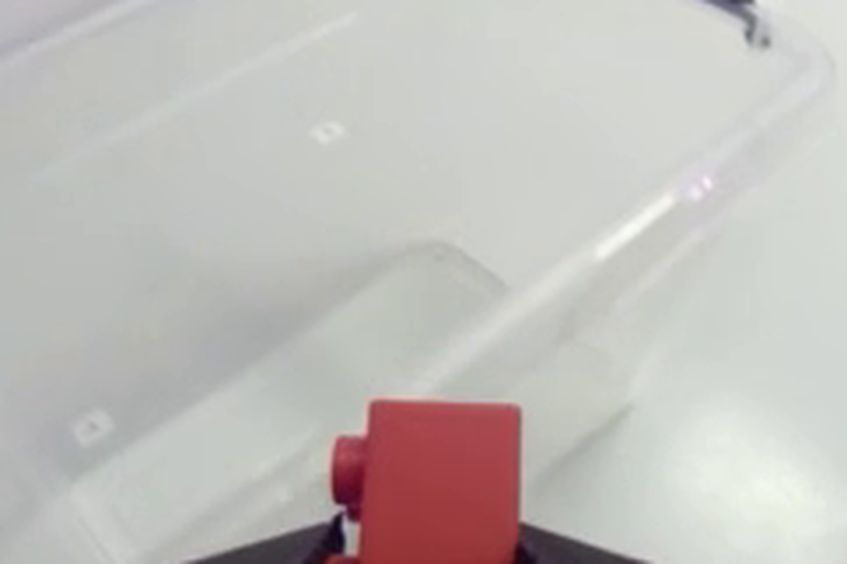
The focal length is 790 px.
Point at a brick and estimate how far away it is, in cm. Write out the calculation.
Position in the image: (446, 488)
Edge pixels: (350, 525), (518, 533)
Size in pixels = √((518 − 350)² + (533 − 525)²) = 168 px
Physical size ≈ 2.2 cm
Depth = focal length × physical size / size in pixels = 790 × 2.2 / 168 = 10.3 cm
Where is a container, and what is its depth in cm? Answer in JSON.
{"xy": [309, 127], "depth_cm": 31.3}
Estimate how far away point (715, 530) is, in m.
0.304
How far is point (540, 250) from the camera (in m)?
0.405
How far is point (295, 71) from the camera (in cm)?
29.4
